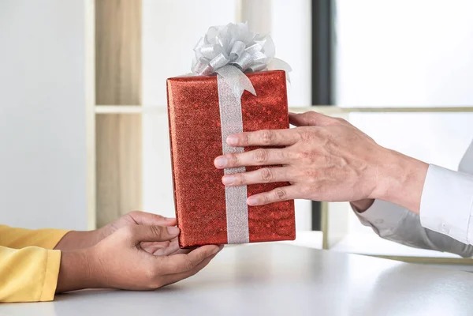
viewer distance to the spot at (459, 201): 126 centimetres
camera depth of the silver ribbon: 119 centimetres
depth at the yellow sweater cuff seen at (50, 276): 110 centimetres
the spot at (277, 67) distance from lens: 125 centimetres
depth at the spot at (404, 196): 126 centimetres
